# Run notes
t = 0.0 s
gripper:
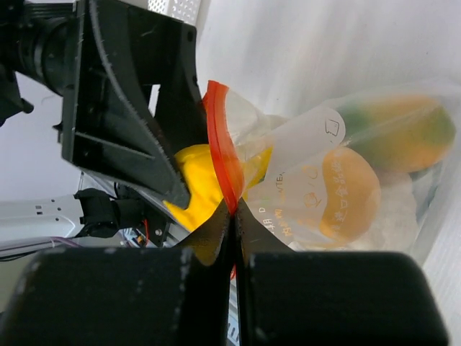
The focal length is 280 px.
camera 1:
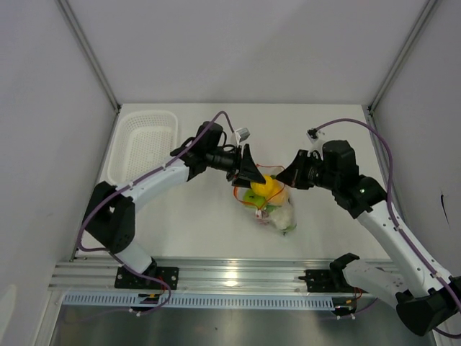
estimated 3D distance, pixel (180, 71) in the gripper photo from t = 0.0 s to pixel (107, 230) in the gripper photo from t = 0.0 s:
41.3 centimetres
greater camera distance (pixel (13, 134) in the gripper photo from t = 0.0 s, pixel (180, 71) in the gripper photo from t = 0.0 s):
pixel (13, 134) in the gripper photo from t = 0.0 s
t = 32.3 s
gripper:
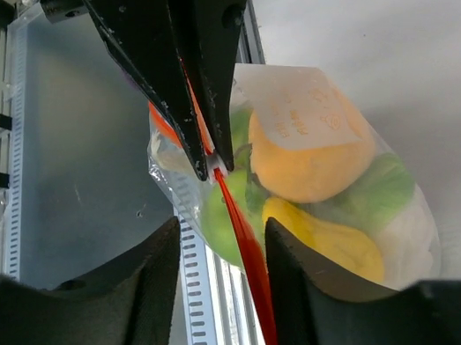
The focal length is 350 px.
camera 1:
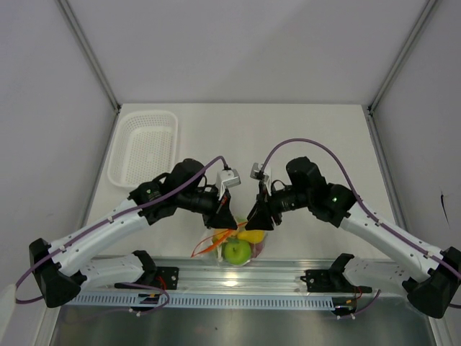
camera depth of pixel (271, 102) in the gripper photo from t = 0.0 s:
42.4 centimetres
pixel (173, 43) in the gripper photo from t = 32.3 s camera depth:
12.3 centimetres
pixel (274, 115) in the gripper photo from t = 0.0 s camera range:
42.0 centimetres
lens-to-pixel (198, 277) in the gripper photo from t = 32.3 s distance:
40.9 centimetres
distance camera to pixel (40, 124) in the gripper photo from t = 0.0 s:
67.7 centimetres
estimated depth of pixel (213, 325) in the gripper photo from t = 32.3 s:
38.8 centimetres
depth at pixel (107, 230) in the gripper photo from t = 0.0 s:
52.9 centimetres
